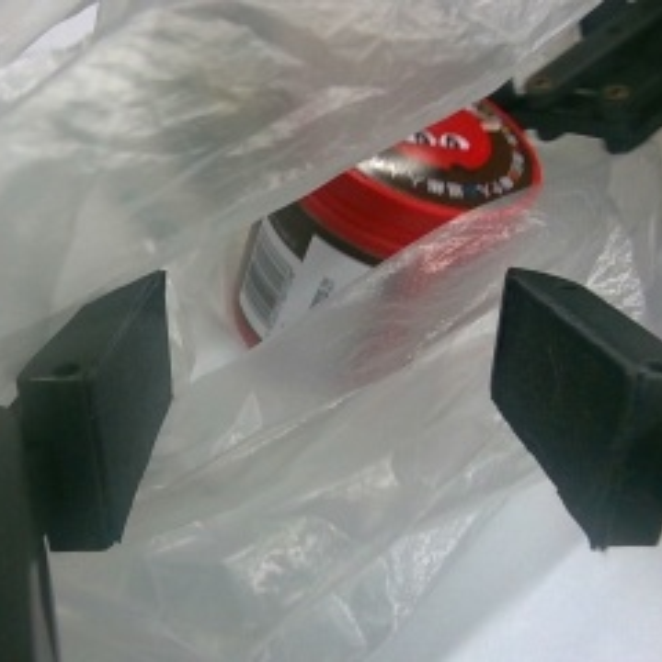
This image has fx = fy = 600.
Query: How wide do my fingers need to spread to hold the red lid @ [428, 172]? Give it in centimetres.
Result: Something like 2 cm.
Query: distance from camera to the jar @ [359, 235]? Give it in centimetres.
Result: The camera is 14 cm from the jar @ [359, 235].
